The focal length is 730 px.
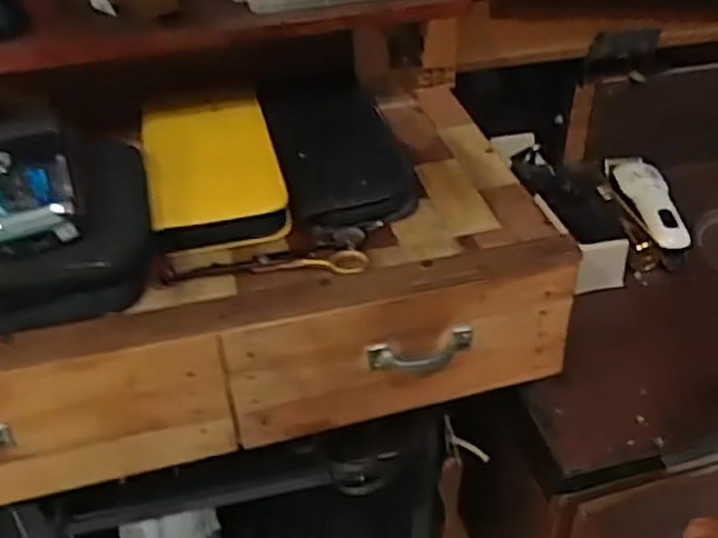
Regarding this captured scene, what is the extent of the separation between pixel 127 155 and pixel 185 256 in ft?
0.34

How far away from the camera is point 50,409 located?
1.504ft

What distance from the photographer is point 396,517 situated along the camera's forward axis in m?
0.83

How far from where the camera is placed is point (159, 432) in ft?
1.62

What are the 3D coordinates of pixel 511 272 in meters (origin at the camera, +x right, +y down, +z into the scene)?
(0.101, 0.003, 0.482)

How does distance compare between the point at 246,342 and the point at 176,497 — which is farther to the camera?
the point at 176,497

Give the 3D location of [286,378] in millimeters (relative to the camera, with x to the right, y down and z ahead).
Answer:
(-47, 72, 488)

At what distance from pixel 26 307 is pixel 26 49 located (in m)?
0.19

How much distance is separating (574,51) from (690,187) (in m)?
0.28

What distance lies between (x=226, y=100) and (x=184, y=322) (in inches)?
10.08

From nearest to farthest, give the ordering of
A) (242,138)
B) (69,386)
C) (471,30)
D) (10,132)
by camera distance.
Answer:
(69,386) < (10,132) < (242,138) < (471,30)

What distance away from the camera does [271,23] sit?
0.54 m

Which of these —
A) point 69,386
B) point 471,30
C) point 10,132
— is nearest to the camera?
point 69,386

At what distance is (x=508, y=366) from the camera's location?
1.768 ft

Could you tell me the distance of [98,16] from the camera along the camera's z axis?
1.802 feet

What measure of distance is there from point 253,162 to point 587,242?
1.065 ft

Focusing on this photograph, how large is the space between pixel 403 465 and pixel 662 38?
50.6 cm

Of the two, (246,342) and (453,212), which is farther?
(453,212)

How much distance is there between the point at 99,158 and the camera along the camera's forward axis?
0.53m

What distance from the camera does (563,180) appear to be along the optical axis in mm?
773

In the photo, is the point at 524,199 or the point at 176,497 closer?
the point at 524,199

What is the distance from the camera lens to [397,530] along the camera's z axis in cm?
83.0

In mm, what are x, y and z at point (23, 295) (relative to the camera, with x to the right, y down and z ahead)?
(-196, 15, 444)
